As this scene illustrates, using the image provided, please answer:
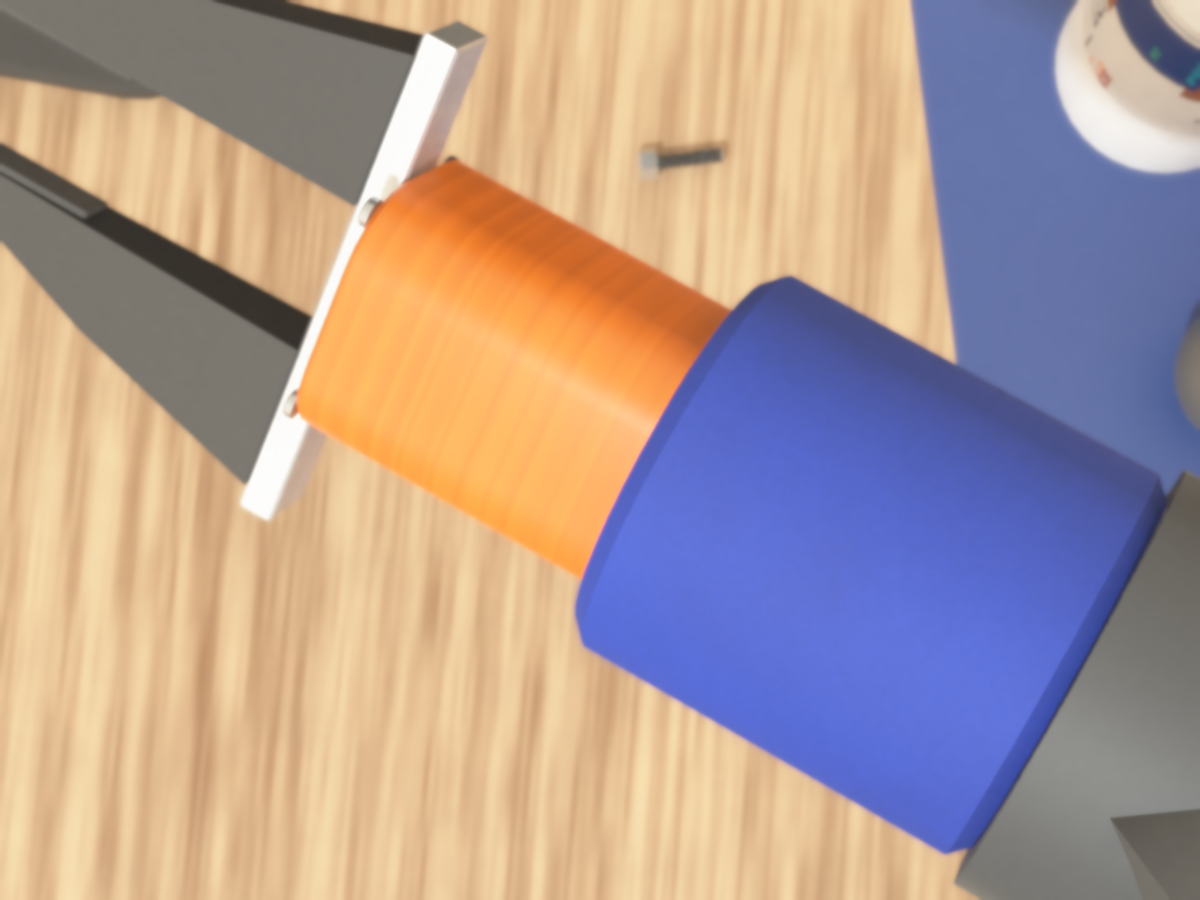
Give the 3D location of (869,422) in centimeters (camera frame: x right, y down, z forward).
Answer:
(3.8, -0.4, 35.9)

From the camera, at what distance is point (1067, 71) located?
0.709 m

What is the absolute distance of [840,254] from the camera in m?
0.717

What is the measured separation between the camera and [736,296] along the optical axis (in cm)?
71.5

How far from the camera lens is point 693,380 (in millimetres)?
362

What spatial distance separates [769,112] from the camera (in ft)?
2.369

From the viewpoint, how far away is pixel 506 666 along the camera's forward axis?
701mm

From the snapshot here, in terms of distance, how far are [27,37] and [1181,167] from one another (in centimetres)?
32.2

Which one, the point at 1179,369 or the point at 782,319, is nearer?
the point at 782,319

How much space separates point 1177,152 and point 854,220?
9.0cm

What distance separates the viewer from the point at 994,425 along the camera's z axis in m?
0.364

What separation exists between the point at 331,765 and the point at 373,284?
341 millimetres

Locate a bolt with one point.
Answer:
(675,160)

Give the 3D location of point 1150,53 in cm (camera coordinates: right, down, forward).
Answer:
(13.6, -9.8, 63.8)

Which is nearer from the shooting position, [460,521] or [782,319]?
[782,319]

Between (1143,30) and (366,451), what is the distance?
12.31 inches

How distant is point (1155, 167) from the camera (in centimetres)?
71.5

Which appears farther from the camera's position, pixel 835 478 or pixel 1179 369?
pixel 1179 369
